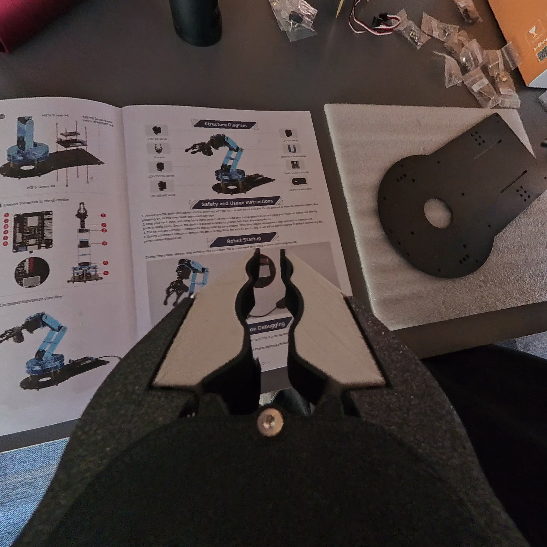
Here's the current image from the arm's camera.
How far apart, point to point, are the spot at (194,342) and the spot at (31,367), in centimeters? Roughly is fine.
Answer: It's about 19 cm.
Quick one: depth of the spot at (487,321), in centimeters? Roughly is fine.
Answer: That's 26 cm.
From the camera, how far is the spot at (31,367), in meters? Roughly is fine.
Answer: Depth: 0.17 m.
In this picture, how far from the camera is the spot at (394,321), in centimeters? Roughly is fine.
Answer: I'd estimate 24 cm.
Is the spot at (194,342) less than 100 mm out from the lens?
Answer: yep
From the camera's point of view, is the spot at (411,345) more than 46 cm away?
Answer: nope
